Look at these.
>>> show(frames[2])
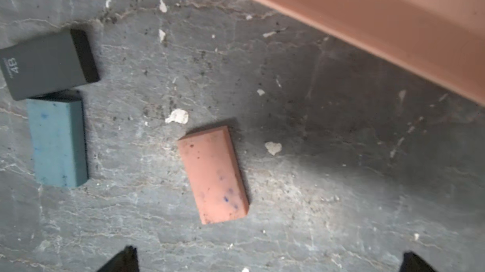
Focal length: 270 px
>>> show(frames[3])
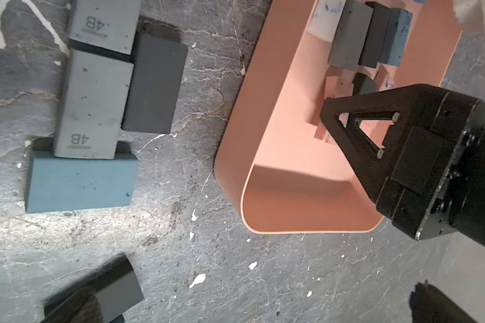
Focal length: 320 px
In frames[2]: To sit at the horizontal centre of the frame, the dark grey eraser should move right.
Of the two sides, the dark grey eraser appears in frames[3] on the left.
